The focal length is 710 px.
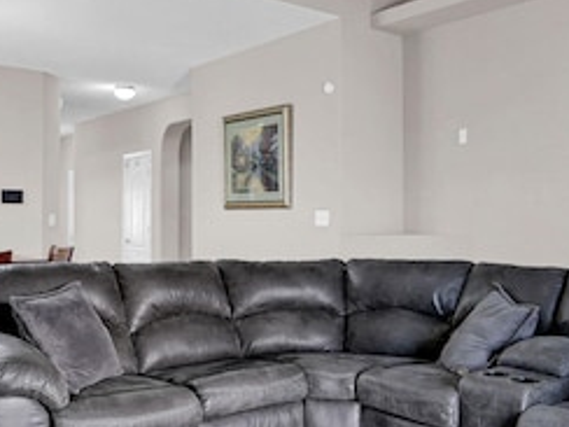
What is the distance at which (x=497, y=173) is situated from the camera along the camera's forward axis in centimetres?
500

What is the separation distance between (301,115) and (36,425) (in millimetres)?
3693

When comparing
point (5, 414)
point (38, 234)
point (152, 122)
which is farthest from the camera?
point (152, 122)

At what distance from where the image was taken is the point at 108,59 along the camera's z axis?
6.84 m

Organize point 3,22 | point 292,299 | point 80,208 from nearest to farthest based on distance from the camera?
point 292,299 < point 3,22 < point 80,208

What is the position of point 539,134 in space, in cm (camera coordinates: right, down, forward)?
(177, -55, 475)

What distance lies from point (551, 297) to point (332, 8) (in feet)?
9.88

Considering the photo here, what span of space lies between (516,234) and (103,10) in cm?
342

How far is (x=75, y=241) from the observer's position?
11445 millimetres

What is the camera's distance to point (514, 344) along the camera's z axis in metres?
3.09

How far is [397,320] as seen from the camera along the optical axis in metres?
3.81

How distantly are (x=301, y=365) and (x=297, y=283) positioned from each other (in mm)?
694

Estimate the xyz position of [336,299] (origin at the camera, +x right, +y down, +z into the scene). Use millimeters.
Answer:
(315, 502, 4073)

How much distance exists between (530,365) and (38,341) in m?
2.07

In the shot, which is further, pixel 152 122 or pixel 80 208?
pixel 80 208

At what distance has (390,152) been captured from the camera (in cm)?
567

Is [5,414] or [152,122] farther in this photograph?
[152,122]

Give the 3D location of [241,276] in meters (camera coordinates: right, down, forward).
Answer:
(-0.23, 0.35, 3.96)

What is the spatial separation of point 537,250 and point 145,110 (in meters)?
6.12

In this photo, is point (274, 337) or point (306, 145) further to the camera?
point (306, 145)

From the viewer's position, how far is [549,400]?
8.82 feet

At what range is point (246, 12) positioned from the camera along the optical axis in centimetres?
537

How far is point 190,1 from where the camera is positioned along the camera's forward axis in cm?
510
